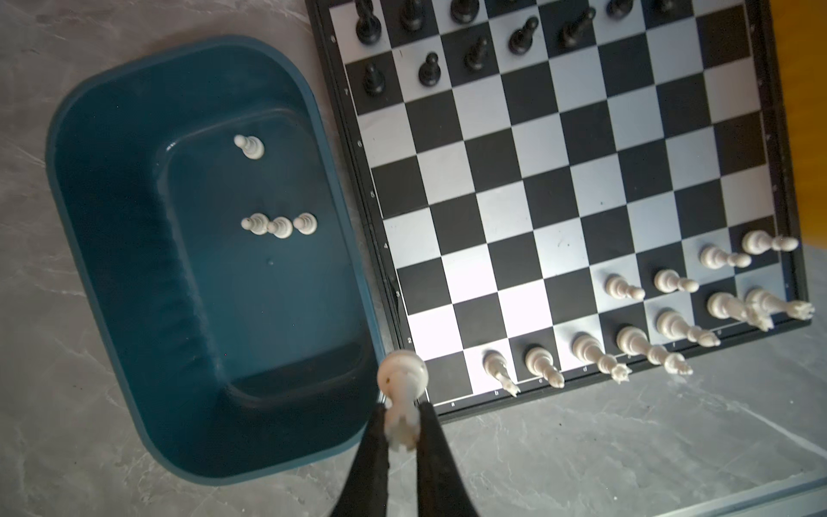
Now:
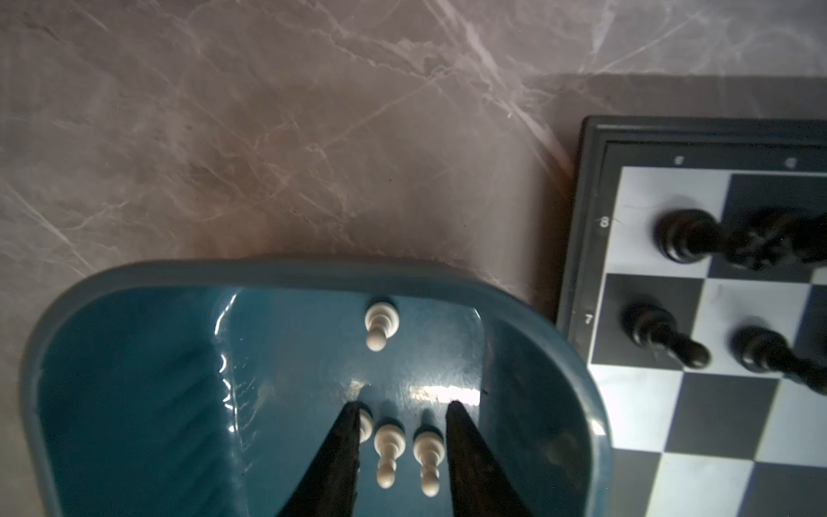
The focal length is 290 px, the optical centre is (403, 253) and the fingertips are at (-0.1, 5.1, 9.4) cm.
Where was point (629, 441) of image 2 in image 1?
[397, 155]
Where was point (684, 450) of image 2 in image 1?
[427, 148]
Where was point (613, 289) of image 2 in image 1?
[351, 71]
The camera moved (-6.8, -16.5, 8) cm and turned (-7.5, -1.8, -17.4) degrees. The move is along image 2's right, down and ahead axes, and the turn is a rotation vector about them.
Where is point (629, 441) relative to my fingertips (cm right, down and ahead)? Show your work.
In image 1: (397, 155)
Lens distortion: small
Corrected for the turn = (397, 155) rotated by (7.5, 1.8, 17.4) degrees = (443, 115)
Shift in y = 115 − 441 = -326 px
Pixels from centre = 115 − 253 = -138 px
Depth = (focal length × move down − pixels from centre × move ahead) ÷ shift = (290 × (-16.5) − (-138) × 8) ÷ (-326) = (-4785 − (-1104)) ÷ (-326) = -3681 ÷ (-326) = 11.3 cm
Right of the camera ≈ 8.8 cm
Down from the camera ≈ 6.9 cm
From the fingertips = (right, down, depth) − fingertips = (8.8, 6.9, 11.3) − (-0.1, 5.1, 9.4) = (8.9, 1.8, 1.9) cm
If I closed now, would that point be between the fingertips? no
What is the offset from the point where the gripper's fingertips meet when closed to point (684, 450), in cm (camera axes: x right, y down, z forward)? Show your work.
In image 1: (427, 148)
Lens distortion: small
Corrected for the turn = (427, 148) rotated by (7.5, 1.8, 17.4) degrees = (476, 117)
Shift in y = 117 − 450 = -333 px
Pixels from centre = 117 − 253 = -136 px
Depth = (focal length × move down − pixels from centre × move ahead) ÷ shift = (290 × (-16.5) − (-136) × 8) ÷ (-333) = (-4785 − (-1088)) ÷ (-333) = -3697 ÷ (-333) = 11.1 cm
Right of the camera ≈ 10.8 cm
Down from the camera ≈ 7.1 cm
From the fingertips = (right, down, depth) − fingertips = (10.8, 7.1, 11.1) − (-0.1, 5.1, 9.4) = (10.9, 2.0, 1.7) cm
If I closed now, would that point be between the fingertips? no
